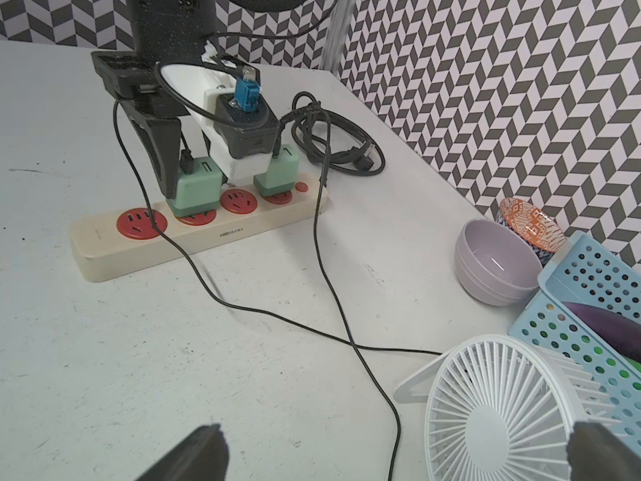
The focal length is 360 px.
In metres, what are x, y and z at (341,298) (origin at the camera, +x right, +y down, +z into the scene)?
(0.026, 0.058, 0.382)

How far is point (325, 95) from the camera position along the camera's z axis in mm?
752

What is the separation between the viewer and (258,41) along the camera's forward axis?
77.8 cm

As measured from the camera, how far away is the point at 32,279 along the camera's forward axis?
310mm

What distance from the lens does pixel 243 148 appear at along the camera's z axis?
25.4cm

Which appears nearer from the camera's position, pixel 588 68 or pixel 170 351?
pixel 170 351

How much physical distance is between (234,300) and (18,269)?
0.16 metres

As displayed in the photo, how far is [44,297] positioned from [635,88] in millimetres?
661

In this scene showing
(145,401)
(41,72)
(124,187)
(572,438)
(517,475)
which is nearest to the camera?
(572,438)

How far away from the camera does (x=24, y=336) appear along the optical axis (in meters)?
0.28

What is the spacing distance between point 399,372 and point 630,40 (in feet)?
1.58

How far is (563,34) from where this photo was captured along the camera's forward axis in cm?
45.8

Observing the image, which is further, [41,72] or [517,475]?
[41,72]

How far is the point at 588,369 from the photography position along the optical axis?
32.8 centimetres

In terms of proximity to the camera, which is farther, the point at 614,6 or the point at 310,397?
the point at 614,6

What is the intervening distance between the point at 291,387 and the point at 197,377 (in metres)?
0.07

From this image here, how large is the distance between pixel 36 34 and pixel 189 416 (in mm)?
607

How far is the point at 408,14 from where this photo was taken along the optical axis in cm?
66.5

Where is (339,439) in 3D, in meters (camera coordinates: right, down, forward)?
(0.017, 0.145, 0.285)

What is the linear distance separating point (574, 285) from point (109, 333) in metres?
0.57

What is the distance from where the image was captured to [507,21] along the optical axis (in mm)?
518

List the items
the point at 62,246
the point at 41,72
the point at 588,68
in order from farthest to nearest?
the point at 41,72 > the point at 588,68 > the point at 62,246

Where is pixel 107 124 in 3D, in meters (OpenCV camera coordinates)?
(-0.256, -0.134, 0.471)
